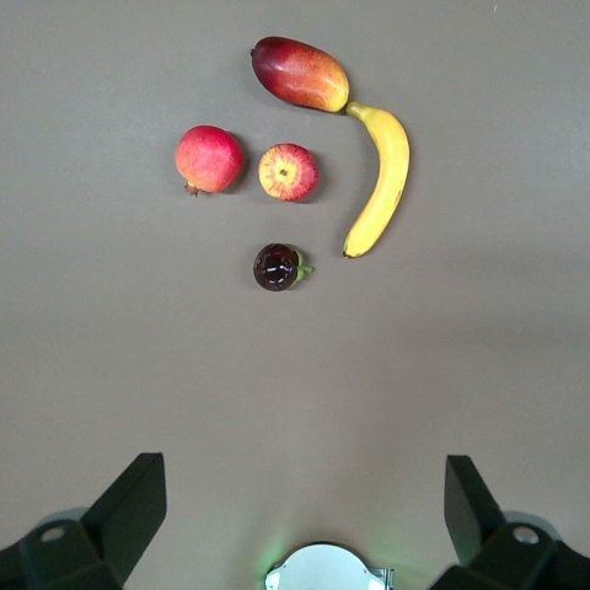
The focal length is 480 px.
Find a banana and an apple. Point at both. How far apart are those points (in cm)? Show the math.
Banana: pixel (382, 178), depth ≈ 58.1 cm
Apple: pixel (288, 170), depth ≈ 56.0 cm
Offset in the image plane ≈ 11.3 cm
Depth offset = 58.1 - 56.0 = 2.1 cm
Distance = √(offset in the image plane² + depth offset²) = √(11.3² + 2.1²) = 11.5 cm
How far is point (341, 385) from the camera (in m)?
0.684
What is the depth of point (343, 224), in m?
0.633
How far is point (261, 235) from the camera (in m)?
0.643
